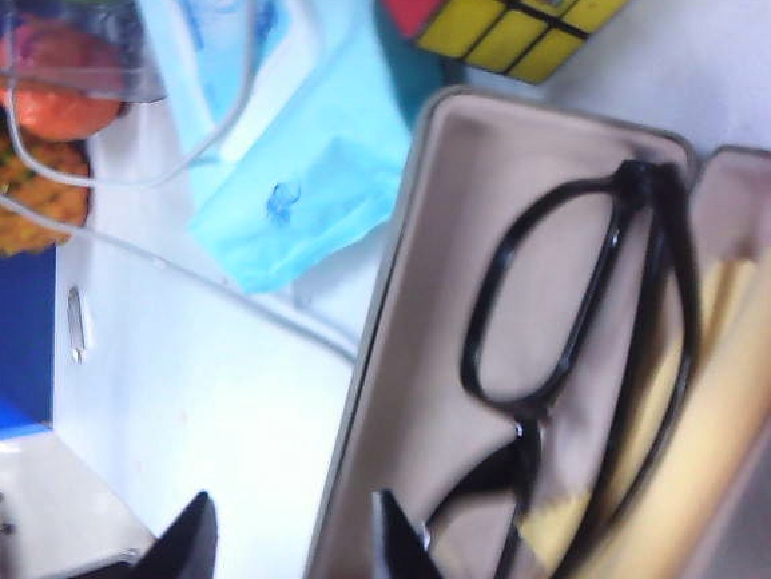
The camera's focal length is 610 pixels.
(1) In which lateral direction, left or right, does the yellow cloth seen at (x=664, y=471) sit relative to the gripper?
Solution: Right!
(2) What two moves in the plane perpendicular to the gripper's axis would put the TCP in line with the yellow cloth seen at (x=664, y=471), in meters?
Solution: Right 0.073 meters, down 0.022 meters.
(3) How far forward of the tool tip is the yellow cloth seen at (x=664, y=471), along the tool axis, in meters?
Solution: Approximately 0.024 meters.
